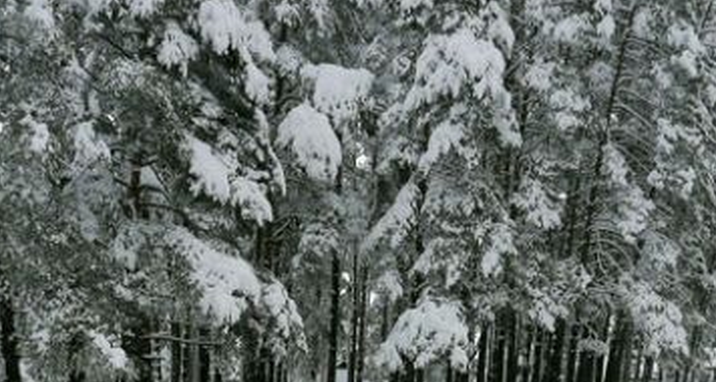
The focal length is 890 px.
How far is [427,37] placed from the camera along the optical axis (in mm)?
20658

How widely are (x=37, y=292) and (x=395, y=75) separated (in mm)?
11072

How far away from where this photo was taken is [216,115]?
54.0 ft

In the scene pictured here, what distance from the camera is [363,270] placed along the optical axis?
24.5m

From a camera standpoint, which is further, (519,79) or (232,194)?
(519,79)

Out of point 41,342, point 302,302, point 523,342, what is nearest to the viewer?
point 41,342

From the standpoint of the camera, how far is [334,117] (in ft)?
61.1

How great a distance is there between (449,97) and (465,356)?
565cm

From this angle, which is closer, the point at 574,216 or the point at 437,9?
the point at 437,9

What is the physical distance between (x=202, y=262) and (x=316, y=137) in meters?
3.87

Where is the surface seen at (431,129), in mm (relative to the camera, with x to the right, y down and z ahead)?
(1704, -1436, 20912)

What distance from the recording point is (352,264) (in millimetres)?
25400

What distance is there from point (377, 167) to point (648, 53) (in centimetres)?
802

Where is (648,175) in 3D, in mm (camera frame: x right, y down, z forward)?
(7550, -412, 23842)

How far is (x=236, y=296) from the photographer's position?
15641mm

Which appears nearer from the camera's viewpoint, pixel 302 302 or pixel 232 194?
pixel 232 194

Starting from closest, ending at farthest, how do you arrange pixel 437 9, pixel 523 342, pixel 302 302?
1. pixel 437 9
2. pixel 302 302
3. pixel 523 342

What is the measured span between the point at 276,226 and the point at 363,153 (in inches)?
160

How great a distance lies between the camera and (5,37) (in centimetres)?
1375

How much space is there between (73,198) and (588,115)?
13296 mm

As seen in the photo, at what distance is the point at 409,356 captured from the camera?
19.5 meters

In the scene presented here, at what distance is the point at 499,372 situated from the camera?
2343 cm

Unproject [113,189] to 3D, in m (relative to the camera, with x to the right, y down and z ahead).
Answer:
(-4.27, -0.01, 15.34)
